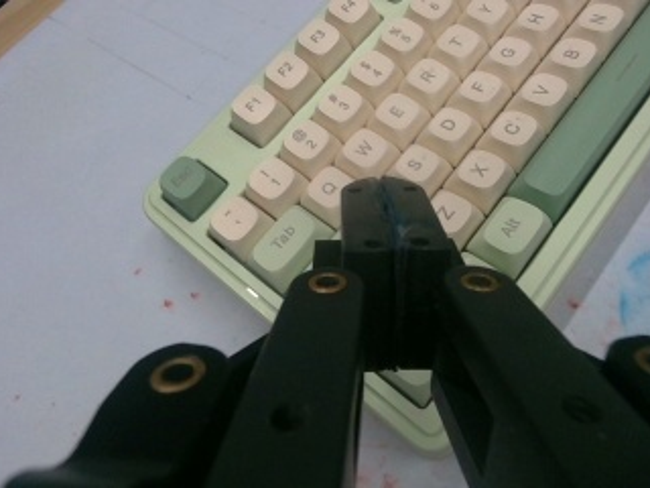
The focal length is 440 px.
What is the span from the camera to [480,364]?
63 mm

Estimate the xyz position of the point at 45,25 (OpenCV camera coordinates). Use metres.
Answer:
(-0.182, -0.143, 0.300)

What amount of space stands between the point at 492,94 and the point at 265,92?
0.083 metres

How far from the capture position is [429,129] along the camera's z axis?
0.150 metres

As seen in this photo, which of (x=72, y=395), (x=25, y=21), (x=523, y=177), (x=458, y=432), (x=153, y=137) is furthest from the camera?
(x=25, y=21)

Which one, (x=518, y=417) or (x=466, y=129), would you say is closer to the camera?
(x=518, y=417)

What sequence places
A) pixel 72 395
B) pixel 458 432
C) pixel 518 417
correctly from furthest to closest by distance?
pixel 72 395, pixel 458 432, pixel 518 417

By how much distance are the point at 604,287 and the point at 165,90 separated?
229 millimetres

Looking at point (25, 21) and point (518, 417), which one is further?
point (25, 21)

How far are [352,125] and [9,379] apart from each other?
176 millimetres

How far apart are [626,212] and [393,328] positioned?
0.115 m

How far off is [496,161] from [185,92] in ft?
0.562

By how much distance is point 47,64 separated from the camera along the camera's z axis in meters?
0.281

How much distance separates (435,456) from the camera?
0.132 metres

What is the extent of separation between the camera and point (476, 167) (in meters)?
0.140

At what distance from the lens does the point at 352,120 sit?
0.159m

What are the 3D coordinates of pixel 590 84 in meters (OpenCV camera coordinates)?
(0.092, -0.056, 0.146)

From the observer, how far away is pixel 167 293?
0.188m

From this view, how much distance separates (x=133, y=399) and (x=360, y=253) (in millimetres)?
45

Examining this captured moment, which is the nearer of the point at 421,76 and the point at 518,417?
the point at 518,417

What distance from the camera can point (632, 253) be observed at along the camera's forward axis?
14.3 cm

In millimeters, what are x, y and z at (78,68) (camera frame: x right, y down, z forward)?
(-147, -105, 272)

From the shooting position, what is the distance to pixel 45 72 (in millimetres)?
278
